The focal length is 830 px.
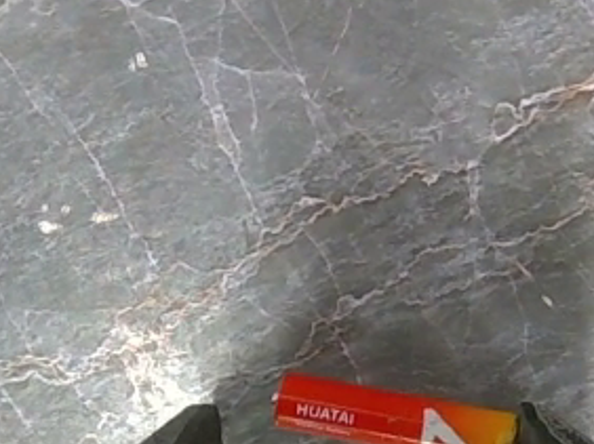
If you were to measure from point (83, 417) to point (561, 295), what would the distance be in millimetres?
93

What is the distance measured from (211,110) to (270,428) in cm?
6.0

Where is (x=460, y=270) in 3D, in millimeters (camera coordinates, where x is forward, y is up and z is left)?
(148, -9, -30)

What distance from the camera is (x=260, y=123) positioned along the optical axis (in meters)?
0.153

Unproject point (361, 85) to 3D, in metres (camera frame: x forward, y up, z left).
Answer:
(0.150, 0.024, -0.012)

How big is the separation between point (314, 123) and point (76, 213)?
47 millimetres

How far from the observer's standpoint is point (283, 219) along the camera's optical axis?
0.501ft

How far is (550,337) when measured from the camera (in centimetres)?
14.6

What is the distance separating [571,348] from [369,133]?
0.176ft

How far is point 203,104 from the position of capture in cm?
15.5

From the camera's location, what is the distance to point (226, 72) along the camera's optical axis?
0.505 feet

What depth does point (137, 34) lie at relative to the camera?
0.156 m

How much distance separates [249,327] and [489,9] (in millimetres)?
71

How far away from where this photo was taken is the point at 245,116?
0.153 meters

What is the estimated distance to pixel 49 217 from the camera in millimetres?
159

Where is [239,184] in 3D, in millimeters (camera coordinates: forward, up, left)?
(154, 7, 10)

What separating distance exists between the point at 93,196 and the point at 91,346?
28 millimetres

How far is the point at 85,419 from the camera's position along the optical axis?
15.9cm
